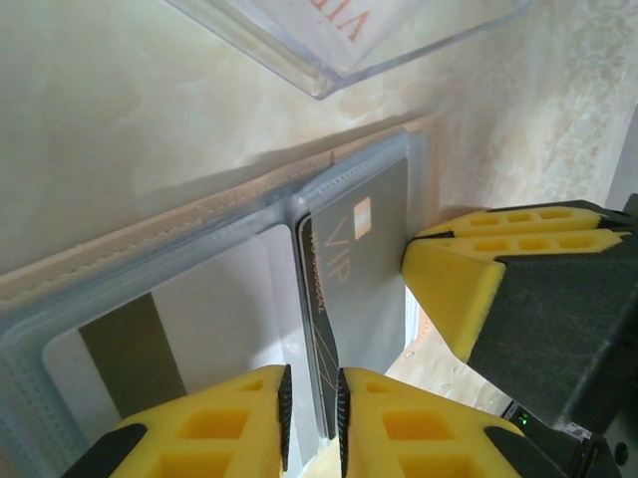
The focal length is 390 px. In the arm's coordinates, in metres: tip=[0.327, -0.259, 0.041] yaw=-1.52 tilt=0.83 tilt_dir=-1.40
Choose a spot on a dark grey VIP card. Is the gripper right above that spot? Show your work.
Dark grey VIP card: at (353, 239)
Where the gripper would land: (257, 347)
Error right in the picture ≈ 0.036 m
Error up in the picture ≈ 0.023 m
Picture right, in the arm's axes = (cos(yaw), sin(yaw)) = (cos(-1.52), sin(-1.52)) = (0.051, -0.999)
Picture up, in the arm's axes = (-sin(yaw), cos(yaw)) = (0.999, 0.051)
Move = error right × picture right + error up × picture up = 0.036 × (0.051, -0.999) + 0.023 × (0.999, 0.051) = (0.025, -0.035) m
Target = tip + move = (0.327, -0.259) + (0.025, -0.035) = (0.352, -0.294) m
Length of the move = √(0.025² + (-0.035)²) = 0.043 m
Lined up (within 0.02 m)? 0.043 ≥ 0.02, so no
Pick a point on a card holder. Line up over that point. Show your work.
Card holder: at (121, 286)
Where the gripper would land: (257, 347)
Error right in the picture ≈ -0.031 m
Error up in the picture ≈ 0.029 m
Picture right, in the arm's axes = (cos(yaw), sin(yaw)) = (cos(-1.52), sin(-1.52)) = (0.051, -0.999)
Picture up, in the arm's axes = (-sin(yaw), cos(yaw)) = (0.999, 0.051)
Move = error right × picture right + error up × picture up = -0.031 × (0.051, -0.999) + 0.029 × (0.999, 0.051) = (0.027, 0.032) m
Target = tip + move = (0.327, -0.259) + (0.027, 0.032) = (0.354, -0.227) m
Length of the move = √(0.027² + 0.032²) = 0.042 m
Lined up before moving (within 0.02 m)? 0.042 ≥ 0.02, so no
